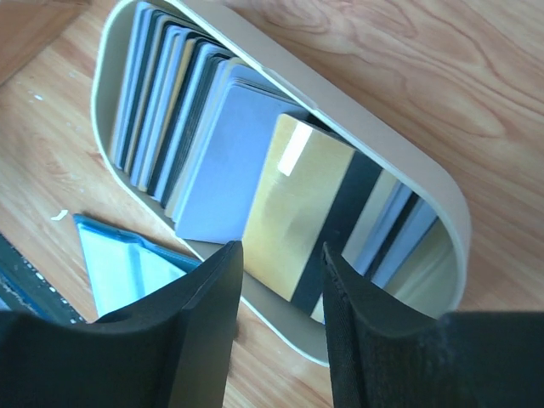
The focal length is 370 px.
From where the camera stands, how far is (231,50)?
14.1cm

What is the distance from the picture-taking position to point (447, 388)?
0.110 feet

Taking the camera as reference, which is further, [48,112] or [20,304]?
[20,304]

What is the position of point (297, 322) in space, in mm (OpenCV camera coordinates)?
(13, 57, 176)

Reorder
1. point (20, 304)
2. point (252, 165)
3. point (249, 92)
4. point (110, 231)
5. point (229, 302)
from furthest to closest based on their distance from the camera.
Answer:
point (20, 304)
point (110, 231)
point (252, 165)
point (249, 92)
point (229, 302)

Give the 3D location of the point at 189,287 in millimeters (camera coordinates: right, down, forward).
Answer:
(-21, 22, 97)

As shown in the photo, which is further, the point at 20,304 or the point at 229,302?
the point at 20,304

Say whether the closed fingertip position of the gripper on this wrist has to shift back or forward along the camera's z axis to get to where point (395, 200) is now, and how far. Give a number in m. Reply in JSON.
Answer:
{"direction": "back", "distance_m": 0.019}

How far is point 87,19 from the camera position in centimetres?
23.8

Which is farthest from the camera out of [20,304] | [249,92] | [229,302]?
[20,304]

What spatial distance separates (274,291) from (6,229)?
38.3 centimetres

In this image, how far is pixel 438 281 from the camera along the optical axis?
0.451ft

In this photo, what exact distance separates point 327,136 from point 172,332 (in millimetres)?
92

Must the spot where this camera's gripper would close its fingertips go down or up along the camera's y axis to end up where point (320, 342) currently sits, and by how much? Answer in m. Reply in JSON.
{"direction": "down", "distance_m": 0.046}

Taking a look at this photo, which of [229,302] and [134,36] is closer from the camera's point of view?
[229,302]

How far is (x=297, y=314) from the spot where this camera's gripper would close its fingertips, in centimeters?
4.7

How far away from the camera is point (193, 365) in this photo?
0.266 ft

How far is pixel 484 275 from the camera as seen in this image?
0.16 meters

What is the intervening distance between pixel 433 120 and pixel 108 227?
25.2cm

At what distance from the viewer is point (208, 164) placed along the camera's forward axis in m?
0.16

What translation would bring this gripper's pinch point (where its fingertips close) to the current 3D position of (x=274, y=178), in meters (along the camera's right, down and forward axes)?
(-0.002, -0.029, 0.006)

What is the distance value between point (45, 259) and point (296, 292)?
0.34 meters

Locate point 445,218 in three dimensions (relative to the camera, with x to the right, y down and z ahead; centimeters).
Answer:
(5.6, 0.5, 11.3)

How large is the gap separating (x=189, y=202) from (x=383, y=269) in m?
0.09

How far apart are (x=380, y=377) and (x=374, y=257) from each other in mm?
94

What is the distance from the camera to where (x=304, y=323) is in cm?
17.6

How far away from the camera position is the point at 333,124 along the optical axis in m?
0.12
